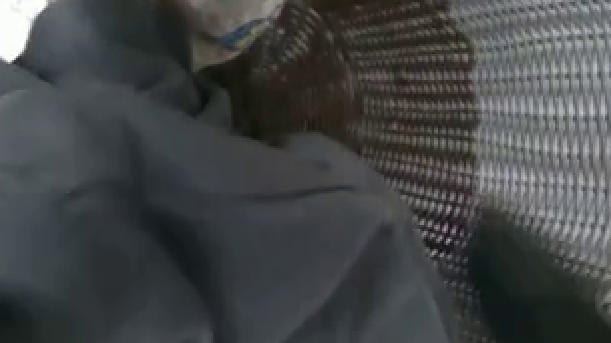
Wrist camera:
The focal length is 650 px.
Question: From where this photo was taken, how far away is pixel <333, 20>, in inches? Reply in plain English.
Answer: Pixel <333, 20> sits 24.1 inches from the camera.

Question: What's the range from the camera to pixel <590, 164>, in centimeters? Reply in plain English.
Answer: The z-distance from the camera to pixel <590, 164> is 53.7 centimeters.

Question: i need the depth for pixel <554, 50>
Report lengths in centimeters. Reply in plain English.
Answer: The depth of pixel <554, 50> is 52.2 centimeters.

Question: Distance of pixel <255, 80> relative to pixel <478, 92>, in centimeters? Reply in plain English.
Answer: The actual distance between pixel <478, 92> and pixel <255, 80> is close to 20.5 centimeters.

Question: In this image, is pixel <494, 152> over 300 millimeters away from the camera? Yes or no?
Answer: yes

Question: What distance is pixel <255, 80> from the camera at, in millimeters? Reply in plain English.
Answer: From the viewpoint of this photo, pixel <255, 80> is 636 millimeters away.

